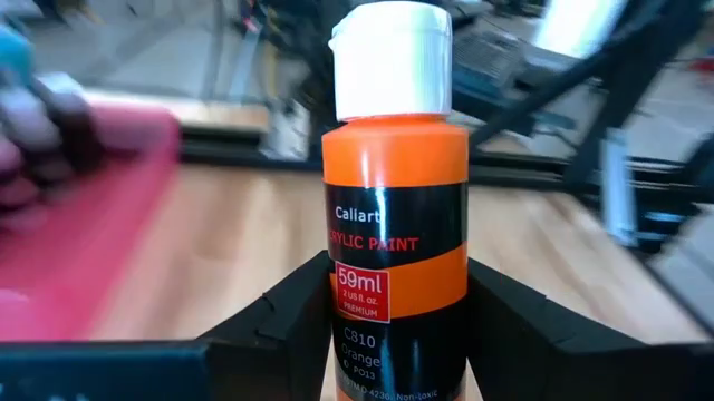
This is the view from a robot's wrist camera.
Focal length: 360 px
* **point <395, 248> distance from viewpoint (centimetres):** 7.7
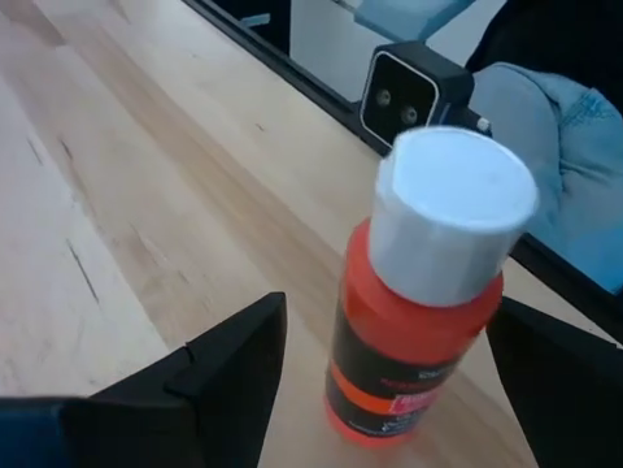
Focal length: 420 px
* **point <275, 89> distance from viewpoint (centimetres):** 27.2
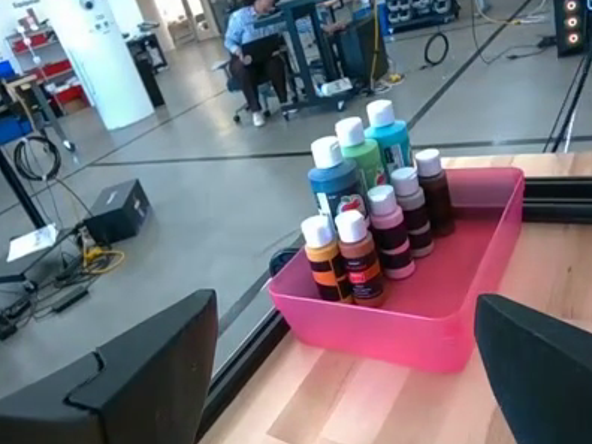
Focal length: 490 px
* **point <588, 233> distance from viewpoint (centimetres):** 48.8
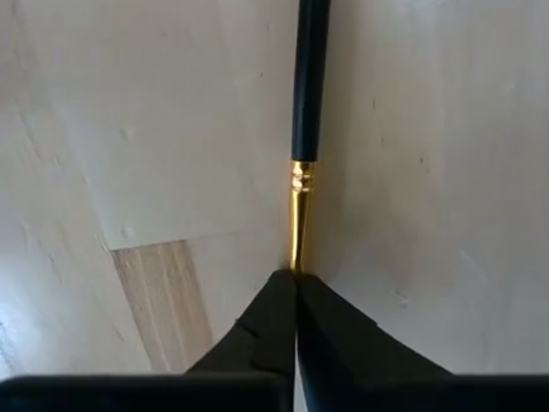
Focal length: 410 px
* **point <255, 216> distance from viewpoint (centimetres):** 9.9
